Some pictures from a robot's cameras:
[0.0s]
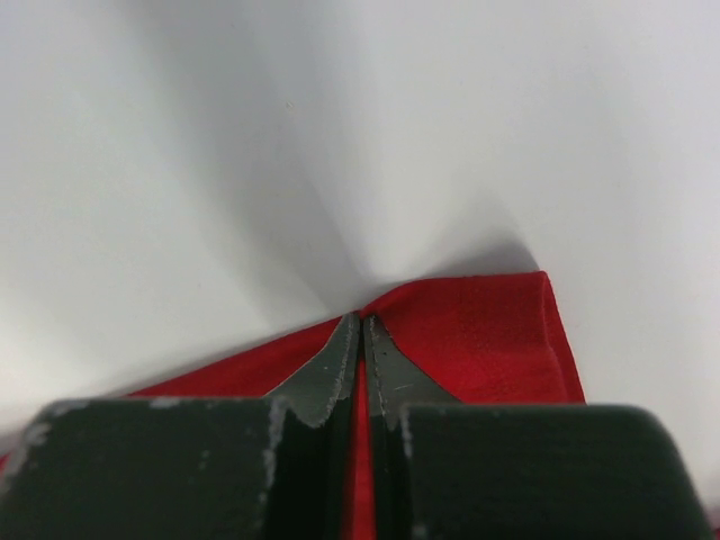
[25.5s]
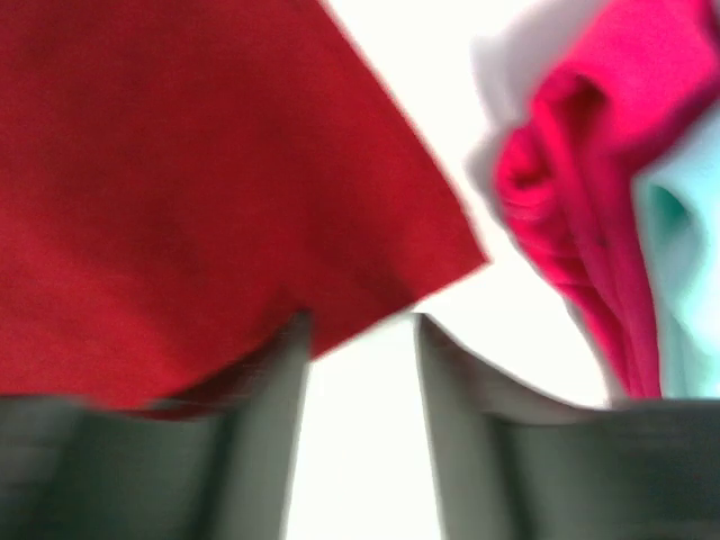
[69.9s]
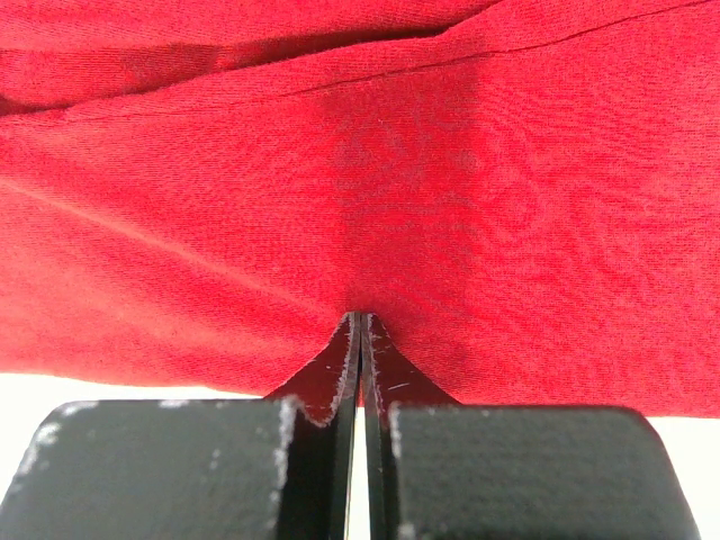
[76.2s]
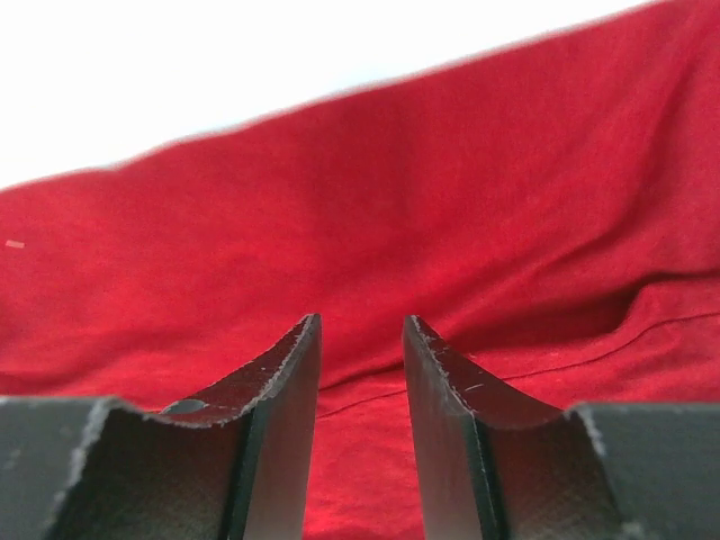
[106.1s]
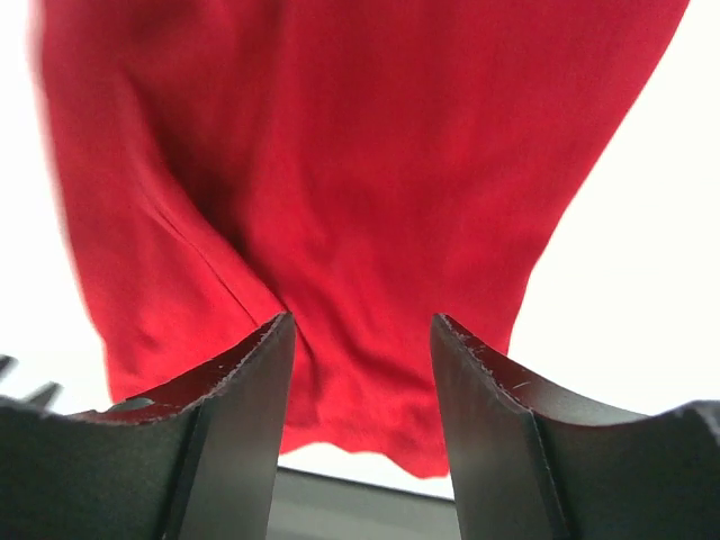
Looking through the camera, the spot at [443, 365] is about one hundred twenty-five millimetres away.
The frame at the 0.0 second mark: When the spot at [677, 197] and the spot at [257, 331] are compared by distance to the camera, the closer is the spot at [677, 197].
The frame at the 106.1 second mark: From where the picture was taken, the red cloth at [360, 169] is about one hundred eighty-six millimetres away.
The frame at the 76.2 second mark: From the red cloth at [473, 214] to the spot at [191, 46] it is one hundred twenty-three millimetres.
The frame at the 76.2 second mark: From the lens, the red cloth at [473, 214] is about one hundred sixty-eight millimetres away.
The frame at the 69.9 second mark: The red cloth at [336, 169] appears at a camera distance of one hundred twenty-six millimetres.
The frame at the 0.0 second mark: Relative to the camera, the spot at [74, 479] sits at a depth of thirty-one millimetres.
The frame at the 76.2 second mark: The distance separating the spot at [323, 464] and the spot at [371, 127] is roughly one hundred sixty-eight millimetres.
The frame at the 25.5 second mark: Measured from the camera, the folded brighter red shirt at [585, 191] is one hundred seventeen millimetres away.
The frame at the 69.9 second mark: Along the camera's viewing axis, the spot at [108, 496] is thirty-one millimetres out.
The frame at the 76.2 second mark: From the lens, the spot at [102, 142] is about one hundred eighty-two millimetres away.
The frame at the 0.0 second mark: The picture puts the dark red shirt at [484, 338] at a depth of one hundred forty-three millimetres.
